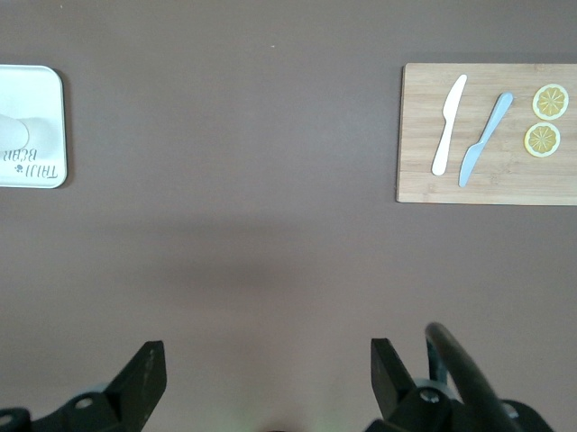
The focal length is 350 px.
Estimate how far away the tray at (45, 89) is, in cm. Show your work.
Real span: about 22.1 cm
Edges: (33, 66), (33, 187)
Apparent span = 187 - 66 = 121 px
Depth = focal length * real span / apparent span = 350 * 22.1 / 121 = 63.9 cm
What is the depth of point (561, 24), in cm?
58.0
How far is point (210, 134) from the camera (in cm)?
63.2
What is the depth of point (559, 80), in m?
0.585
